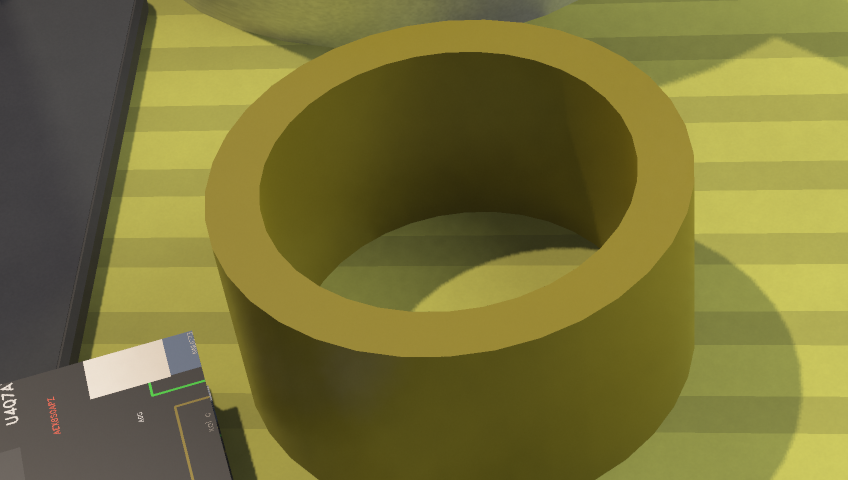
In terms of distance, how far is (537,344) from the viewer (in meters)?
0.322

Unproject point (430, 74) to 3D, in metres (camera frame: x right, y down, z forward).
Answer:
(0.001, -0.036, 0.385)

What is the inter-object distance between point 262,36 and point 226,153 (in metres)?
0.112

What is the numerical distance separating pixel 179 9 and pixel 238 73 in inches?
1.38

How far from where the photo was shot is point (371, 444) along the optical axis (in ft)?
1.125

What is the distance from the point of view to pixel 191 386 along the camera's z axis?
1.184 ft

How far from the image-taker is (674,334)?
35.3cm

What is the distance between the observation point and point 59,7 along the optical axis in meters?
0.477

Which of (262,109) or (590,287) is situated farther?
(262,109)

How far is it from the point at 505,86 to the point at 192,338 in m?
0.087

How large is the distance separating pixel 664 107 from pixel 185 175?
0.430 feet

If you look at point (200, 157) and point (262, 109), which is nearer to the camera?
point (262, 109)

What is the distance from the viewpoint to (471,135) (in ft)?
1.305

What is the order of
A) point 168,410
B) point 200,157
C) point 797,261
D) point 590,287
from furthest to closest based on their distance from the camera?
point 200,157
point 797,261
point 168,410
point 590,287

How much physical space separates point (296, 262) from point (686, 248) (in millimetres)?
90

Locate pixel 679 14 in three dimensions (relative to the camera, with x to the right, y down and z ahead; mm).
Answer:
(66, -58, 459)

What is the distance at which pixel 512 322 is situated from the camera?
324 mm

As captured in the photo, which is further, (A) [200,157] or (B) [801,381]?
(A) [200,157]

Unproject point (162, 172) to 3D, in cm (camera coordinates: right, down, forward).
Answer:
(-6.4, -1.7, 43.7)

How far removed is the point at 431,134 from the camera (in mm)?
398

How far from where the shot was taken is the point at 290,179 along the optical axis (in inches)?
14.85

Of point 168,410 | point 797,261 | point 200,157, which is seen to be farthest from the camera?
point 200,157

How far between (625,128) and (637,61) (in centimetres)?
9.1
